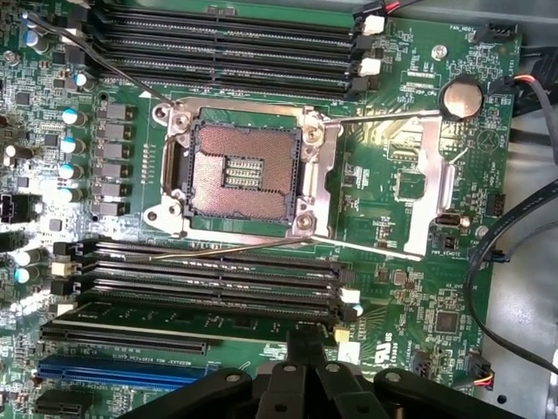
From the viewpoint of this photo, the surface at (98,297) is 0.187 m away.
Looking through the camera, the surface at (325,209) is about 0.175 m away.
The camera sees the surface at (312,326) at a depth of 0.181 m.
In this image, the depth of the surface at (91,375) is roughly 0.183 m.
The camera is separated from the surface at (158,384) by 0.183 m.
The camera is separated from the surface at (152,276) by 0.189 m.
